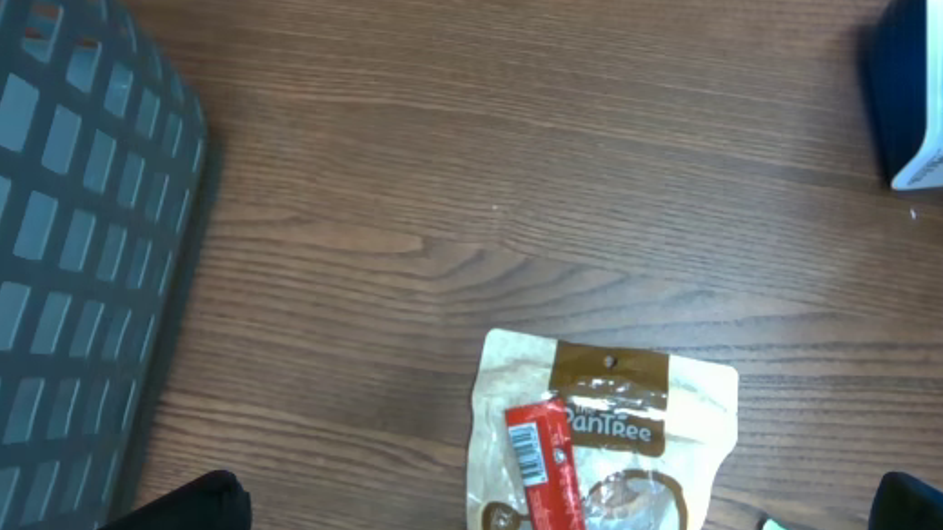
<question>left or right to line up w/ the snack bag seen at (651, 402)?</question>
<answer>right</answer>
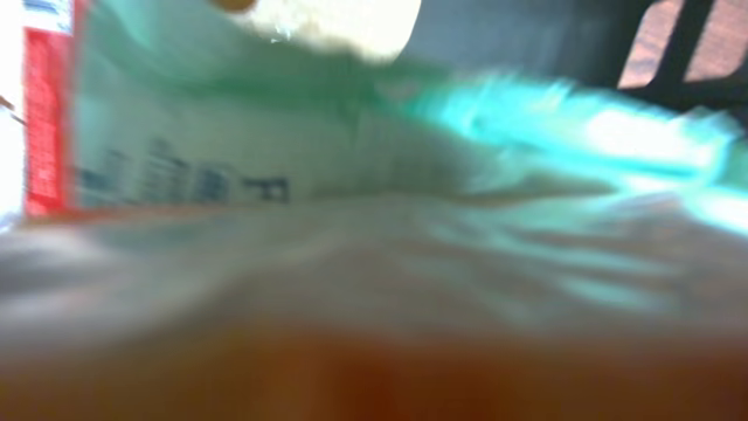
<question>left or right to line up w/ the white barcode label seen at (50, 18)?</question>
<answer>left</answer>
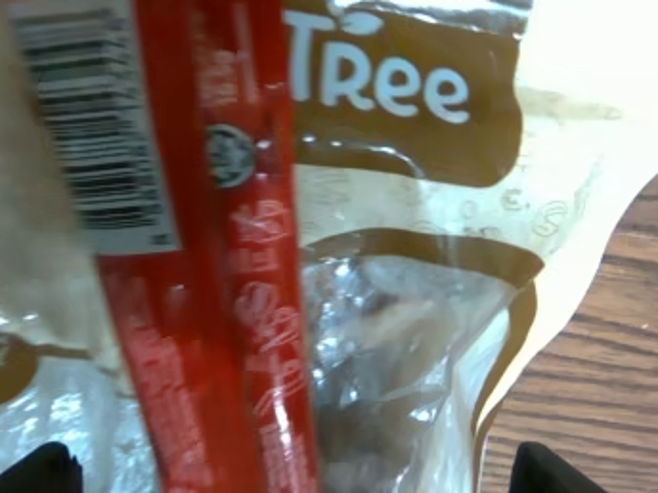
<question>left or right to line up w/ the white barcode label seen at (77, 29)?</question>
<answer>left</answer>
